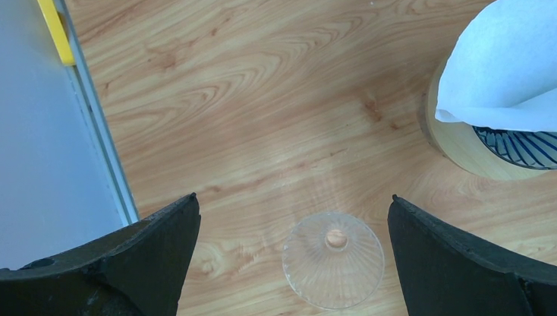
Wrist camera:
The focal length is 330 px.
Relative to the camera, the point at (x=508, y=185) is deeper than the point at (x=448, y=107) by 157 millimetres.
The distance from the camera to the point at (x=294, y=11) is 382 millimetres.
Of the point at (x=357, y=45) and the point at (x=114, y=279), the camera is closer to the point at (x=114, y=279).
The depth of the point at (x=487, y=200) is 344 millimetres.
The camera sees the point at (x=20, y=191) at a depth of 371 millimetres.
